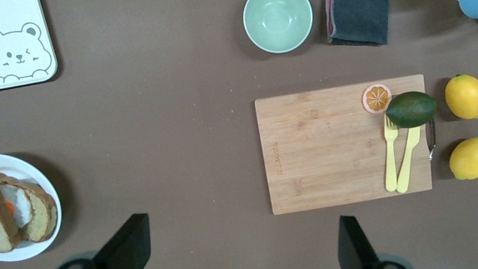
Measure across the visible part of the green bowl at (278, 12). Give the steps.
Physical size ≈ 11.9 cm
Opposite edges: (243, 17), (311, 17)
Apparent size = 311 - 243 = 68 px
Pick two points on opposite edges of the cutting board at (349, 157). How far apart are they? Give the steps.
Physical size ≈ 23.8 cm
Opposite edges: (338, 86), (356, 201)
Apparent size = sqrt((356 - 338)^2 + (201 - 86)^2) = 116 px
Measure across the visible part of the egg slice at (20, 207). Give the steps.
Physical size ≈ 7.9 cm
Opposite edges: (9, 186), (28, 222)
Apparent size = sqrt((28 - 9)^2 + (222 - 186)^2) = 41 px
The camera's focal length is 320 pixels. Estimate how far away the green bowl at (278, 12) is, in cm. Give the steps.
Distance = focal length * physical size / apparent size = 320 * 11.9 / 68 = 56.0 cm
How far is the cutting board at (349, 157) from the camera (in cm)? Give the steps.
Distance = focal length * physical size / apparent size = 320 * 23.8 / 116 = 65.7 cm
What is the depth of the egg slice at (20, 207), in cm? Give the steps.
Distance = focal length * physical size / apparent size = 320 * 7.9 / 41 = 61.7 cm
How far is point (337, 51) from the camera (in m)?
0.619
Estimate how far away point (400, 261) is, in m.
0.686
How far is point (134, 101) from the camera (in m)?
0.627
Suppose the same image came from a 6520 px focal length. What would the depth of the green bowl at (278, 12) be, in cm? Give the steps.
Distance = focal length * physical size / apparent size = 6520 * 11.9 / 68 = 1141.0 cm
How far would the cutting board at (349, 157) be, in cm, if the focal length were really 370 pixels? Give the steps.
Distance = focal length * physical size / apparent size = 370 * 23.8 / 116 = 75.9 cm
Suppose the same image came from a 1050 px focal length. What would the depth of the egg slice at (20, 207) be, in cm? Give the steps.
Distance = focal length * physical size / apparent size = 1050 * 7.9 / 41 = 202.3 cm
